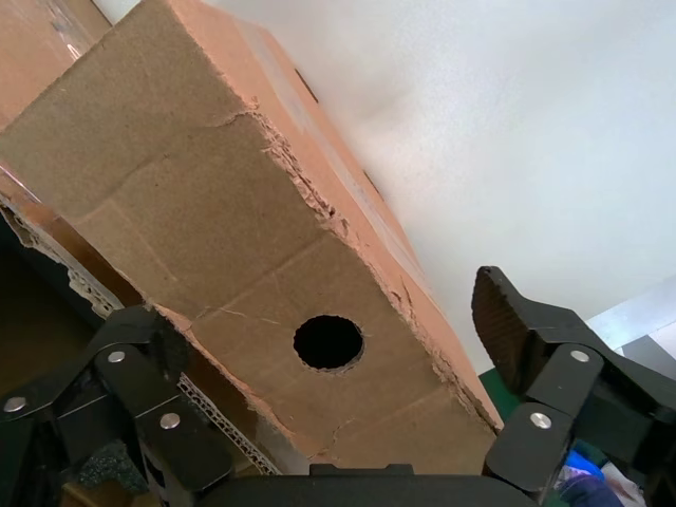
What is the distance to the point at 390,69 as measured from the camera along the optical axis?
0.33 m

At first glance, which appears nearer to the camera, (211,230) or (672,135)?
(211,230)

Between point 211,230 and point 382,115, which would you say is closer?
point 211,230

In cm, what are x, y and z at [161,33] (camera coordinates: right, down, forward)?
(-3.5, -4.3, 8.7)

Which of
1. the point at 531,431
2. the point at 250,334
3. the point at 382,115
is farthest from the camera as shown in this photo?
the point at 382,115

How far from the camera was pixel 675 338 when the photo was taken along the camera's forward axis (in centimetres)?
84.4

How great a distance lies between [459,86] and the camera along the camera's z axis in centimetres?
33.8

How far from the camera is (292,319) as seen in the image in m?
0.12

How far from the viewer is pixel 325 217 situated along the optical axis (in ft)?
0.35

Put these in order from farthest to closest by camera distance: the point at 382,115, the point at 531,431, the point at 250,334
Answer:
the point at 382,115 → the point at 250,334 → the point at 531,431

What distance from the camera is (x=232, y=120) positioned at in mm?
95

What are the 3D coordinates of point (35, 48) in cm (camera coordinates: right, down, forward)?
(-13.6, -9.2, 19.4)

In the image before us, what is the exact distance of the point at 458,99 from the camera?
1.125 feet

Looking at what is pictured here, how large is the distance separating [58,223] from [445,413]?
0.14 meters

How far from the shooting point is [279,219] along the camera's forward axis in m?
0.10

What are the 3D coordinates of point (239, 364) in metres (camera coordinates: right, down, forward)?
(-0.027, 0.030, 0.123)

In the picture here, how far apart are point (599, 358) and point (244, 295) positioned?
0.281ft

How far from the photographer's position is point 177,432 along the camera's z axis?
8.2 cm

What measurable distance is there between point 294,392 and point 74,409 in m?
0.06

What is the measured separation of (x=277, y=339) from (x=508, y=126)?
0.992ft

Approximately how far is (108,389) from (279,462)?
0.12 m

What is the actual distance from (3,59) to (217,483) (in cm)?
18.5
